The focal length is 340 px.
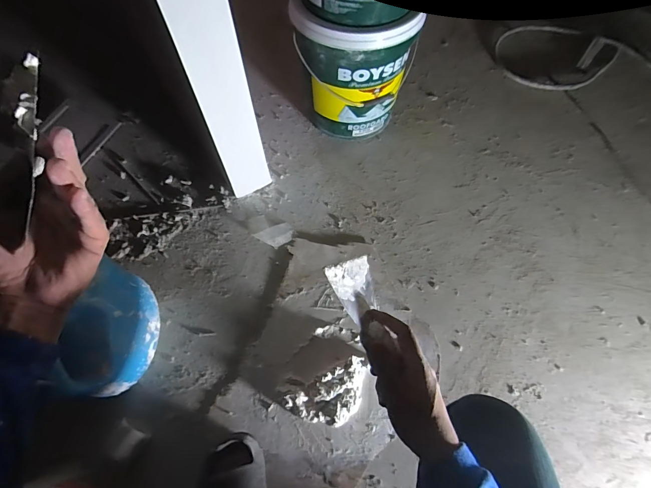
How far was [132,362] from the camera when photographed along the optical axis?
65.0cm

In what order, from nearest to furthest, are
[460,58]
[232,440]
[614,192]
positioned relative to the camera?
[232,440] → [614,192] → [460,58]

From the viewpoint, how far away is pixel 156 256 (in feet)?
2.744

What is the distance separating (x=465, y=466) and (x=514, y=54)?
4.359ft

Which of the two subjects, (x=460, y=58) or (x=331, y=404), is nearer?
(x=331, y=404)

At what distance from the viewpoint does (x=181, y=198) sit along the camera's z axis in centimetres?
90.2

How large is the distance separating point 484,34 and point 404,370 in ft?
4.365

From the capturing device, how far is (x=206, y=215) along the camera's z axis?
0.883m

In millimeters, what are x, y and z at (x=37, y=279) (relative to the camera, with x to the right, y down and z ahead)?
(-228, 28, 266)

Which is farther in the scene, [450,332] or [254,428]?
[450,332]

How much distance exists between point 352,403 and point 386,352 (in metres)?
0.367

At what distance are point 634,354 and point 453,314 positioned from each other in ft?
1.316

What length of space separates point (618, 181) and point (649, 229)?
165 millimetres

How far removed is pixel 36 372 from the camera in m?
0.252

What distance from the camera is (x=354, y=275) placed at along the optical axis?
0.395 metres

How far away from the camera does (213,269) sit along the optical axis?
820 mm

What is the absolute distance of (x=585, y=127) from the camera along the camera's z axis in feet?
3.439

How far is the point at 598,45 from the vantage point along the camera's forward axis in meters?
1.193

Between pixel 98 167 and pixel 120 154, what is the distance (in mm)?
68

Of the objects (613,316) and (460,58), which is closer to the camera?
(613,316)

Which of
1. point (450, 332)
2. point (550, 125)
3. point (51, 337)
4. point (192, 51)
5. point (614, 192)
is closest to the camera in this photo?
point (51, 337)

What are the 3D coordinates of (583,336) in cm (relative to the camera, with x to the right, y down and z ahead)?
(58.4, 21.1, 76.1)

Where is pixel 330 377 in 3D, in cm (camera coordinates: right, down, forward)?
(1.1, 27.2, 68.2)
